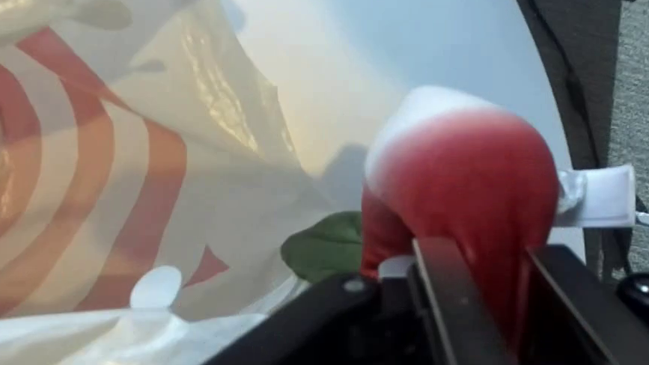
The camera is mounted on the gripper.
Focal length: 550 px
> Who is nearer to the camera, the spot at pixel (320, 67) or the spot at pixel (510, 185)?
The spot at pixel (510, 185)
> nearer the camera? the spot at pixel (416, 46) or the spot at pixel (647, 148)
The spot at pixel (416, 46)
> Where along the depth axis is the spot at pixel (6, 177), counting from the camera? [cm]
Around 32.5 cm
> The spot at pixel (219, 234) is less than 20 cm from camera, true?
No
